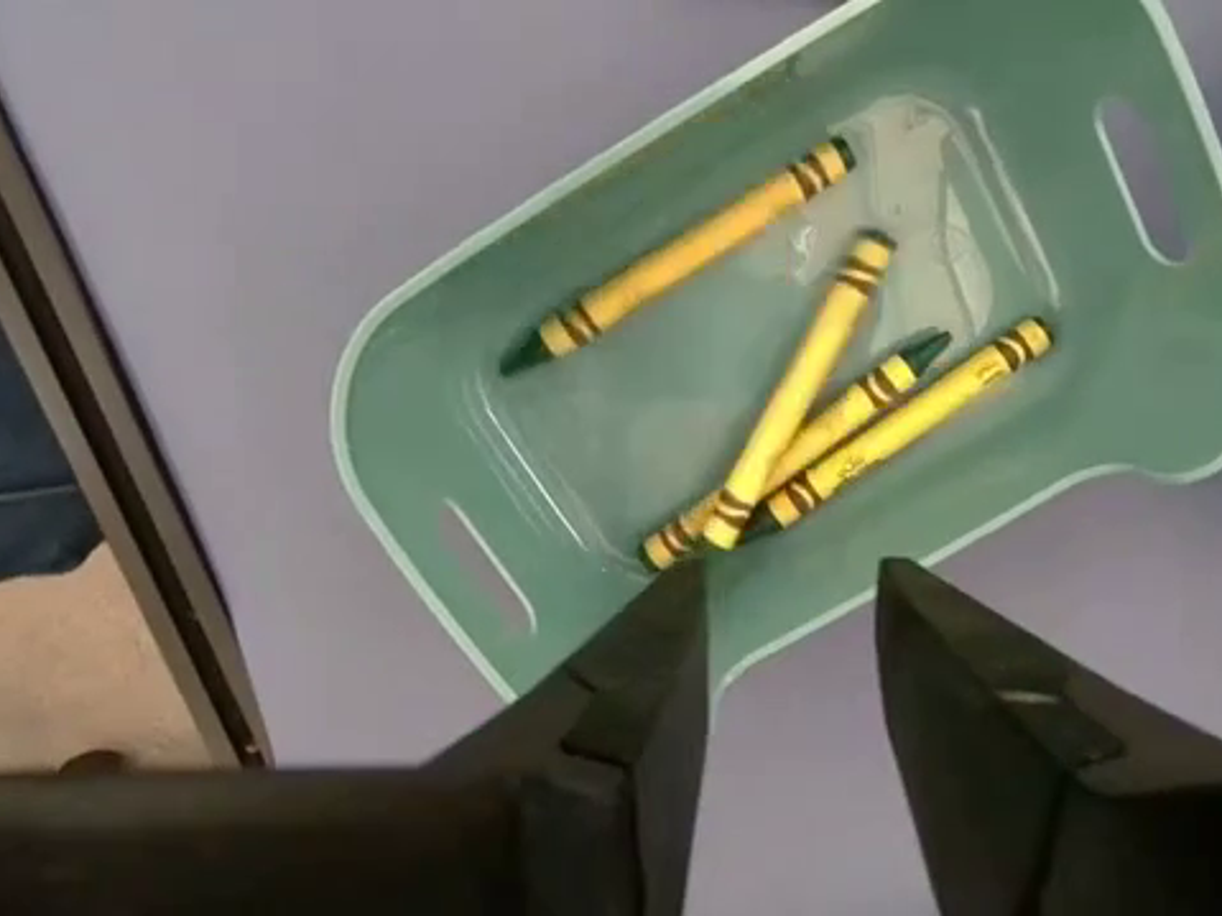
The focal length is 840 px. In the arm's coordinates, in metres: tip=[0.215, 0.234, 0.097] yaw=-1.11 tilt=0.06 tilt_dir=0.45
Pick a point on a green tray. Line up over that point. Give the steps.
Green tray: at (419, 358)
Spot straight below the gripper: (768, 419)
Offset right in the image ≈ -0.070 m
Offset up in the image ≈ 0.019 m
Image right, in the arm's axes = (cos(yaw), sin(yaw)) = (cos(-1.11), sin(-1.11)) = (0.445, -0.896)
Image up, in the arm's axes = (-sin(yaw), cos(yaw)) = (0.896, 0.445)
Move = offset right * image right + offset up * image up = -0.070 * (0.445, -0.896) + 0.019 * (0.896, 0.445) = (-0.014, 0.071) m
Target = tip + move = (0.215, 0.234) + (-0.014, 0.071) = (0.201, 0.305) m
Length of the move = sqrt((-0.014)^2 + 0.071^2) = 0.072 m
Lined up before moving (within 0.02 m)? 0.072 >= 0.02, so no
